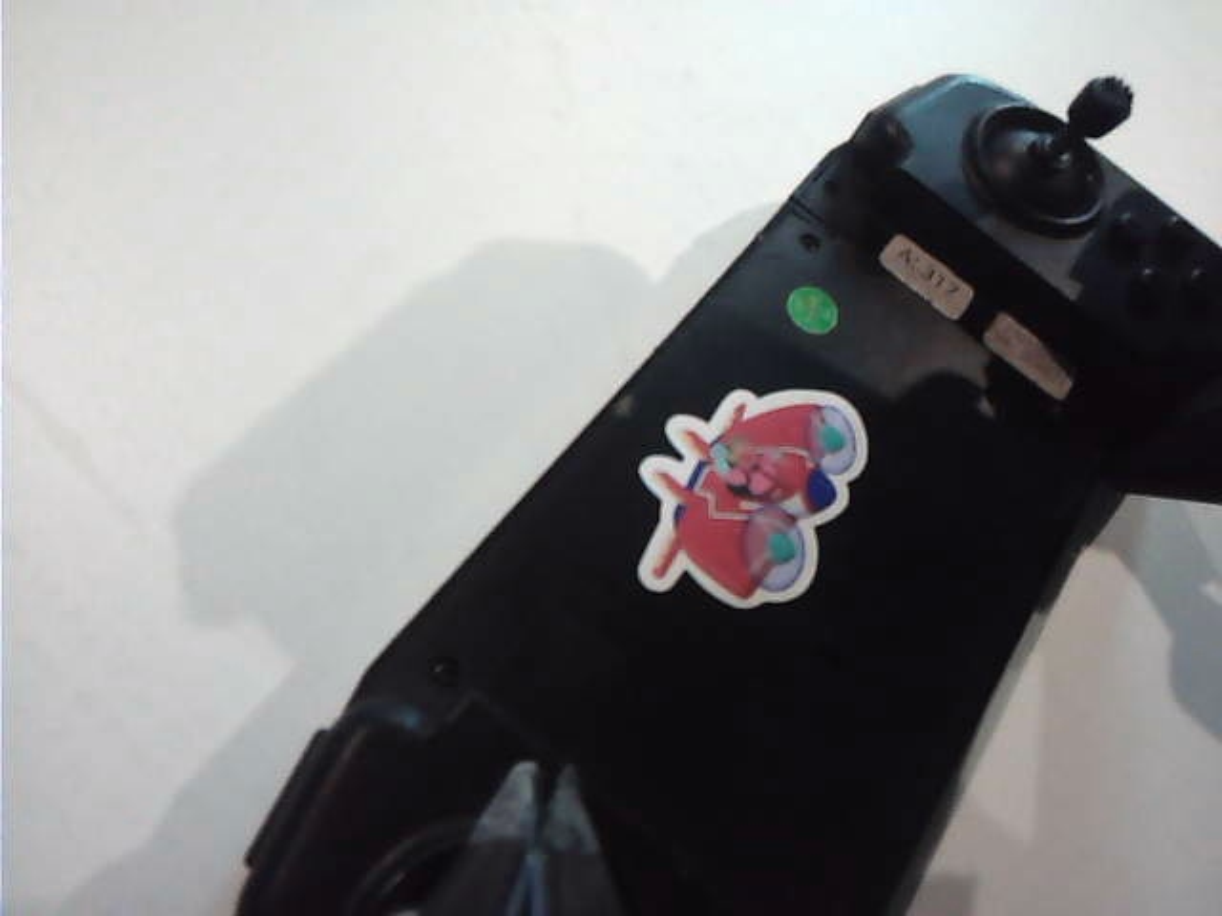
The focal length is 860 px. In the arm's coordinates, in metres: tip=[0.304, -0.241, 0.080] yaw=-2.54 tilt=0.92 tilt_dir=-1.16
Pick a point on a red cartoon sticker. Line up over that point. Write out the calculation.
Red cartoon sticker: at (749, 493)
Going straight down, the gripper lands at: (488, 810)
Error right in the image ~ 0.034 m
Error up in the image ~ 0.048 m
Image right, in the arm's axes = (cos(yaw), sin(yaw)) = (cos(-2.54), sin(-2.54)) = (-0.824, -0.566)
Image up, in the arm's axes = (-sin(yaw), cos(yaw)) = (0.566, -0.824)
Move = error right * image right + error up * image up = 0.034 * (-0.824, -0.566) + 0.048 * (0.566, -0.824) = (-0.001, -0.059) m
New position = tip + move = (0.304, -0.241) + (-0.001, -0.059) = (0.303, -0.300) m
Distance to move = sqrt((-0.001)**2 + (-0.059)**2) = 0.059 m
Lined up before moving (within 0.02 m)? 0.059 >= 0.02, so no
